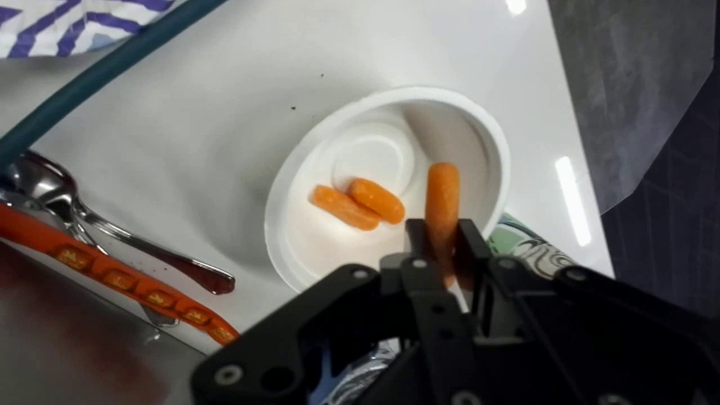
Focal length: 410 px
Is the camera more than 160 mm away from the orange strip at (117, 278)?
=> Yep
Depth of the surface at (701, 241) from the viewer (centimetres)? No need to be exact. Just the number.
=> 202
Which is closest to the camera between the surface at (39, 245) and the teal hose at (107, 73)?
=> teal hose at (107, 73)
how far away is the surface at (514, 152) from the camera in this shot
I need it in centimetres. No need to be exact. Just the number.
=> 33
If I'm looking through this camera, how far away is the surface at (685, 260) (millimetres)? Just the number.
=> 2085
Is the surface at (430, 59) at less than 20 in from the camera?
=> Yep
